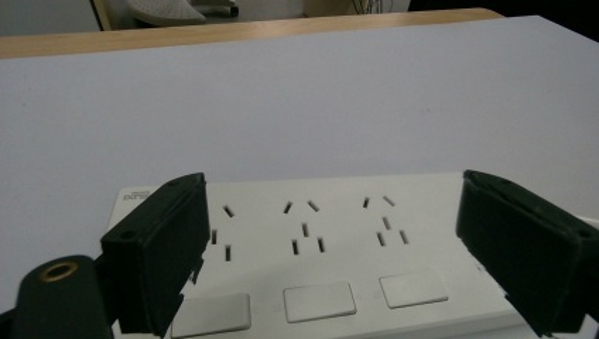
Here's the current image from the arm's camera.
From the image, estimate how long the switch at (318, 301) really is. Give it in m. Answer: about 0.029 meters
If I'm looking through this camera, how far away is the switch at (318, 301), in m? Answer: about 0.127 meters
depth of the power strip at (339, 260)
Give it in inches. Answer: about 5.6 inches
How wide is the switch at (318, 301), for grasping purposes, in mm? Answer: about 13 millimeters
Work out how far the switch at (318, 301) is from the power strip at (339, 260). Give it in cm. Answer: about 2.3 centimeters
